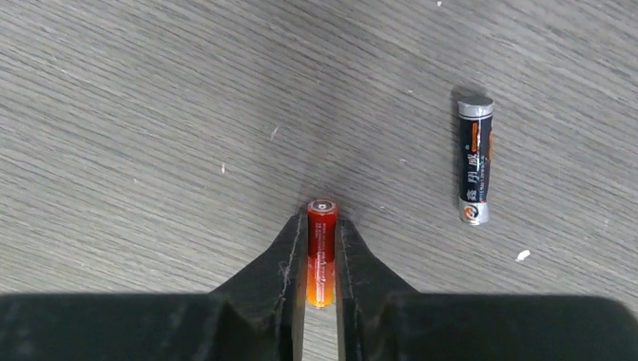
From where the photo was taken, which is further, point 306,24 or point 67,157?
point 67,157

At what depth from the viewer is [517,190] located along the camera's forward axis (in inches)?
5.50

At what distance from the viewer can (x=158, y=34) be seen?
0.408 ft

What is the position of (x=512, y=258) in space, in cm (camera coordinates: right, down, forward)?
(7.3, 3.0, 15.3)

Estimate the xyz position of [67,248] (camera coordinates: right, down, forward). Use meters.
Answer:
(-0.100, 0.027, 0.165)

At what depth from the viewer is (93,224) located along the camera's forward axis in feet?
0.520

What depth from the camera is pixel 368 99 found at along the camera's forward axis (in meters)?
0.129

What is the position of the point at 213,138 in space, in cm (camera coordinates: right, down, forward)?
(-3.5, -1.4, 13.9)

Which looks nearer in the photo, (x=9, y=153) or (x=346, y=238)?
(x=346, y=238)

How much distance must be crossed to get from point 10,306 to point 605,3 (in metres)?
0.144

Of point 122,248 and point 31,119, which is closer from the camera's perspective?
point 31,119

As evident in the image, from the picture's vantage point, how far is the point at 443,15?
0.381 feet

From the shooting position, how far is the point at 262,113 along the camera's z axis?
0.134m

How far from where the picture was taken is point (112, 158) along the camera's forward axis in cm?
14.5

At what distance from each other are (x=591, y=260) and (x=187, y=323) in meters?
0.165

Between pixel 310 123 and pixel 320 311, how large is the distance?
8.3cm

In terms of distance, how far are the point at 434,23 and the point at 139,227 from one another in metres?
0.126

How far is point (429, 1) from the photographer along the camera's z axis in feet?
0.376

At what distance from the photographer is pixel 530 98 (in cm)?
12.5

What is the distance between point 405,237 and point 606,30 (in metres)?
0.090

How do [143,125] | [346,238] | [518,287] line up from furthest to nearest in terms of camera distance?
[518,287] → [143,125] → [346,238]

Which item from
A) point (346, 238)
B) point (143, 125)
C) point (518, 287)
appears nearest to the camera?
point (346, 238)
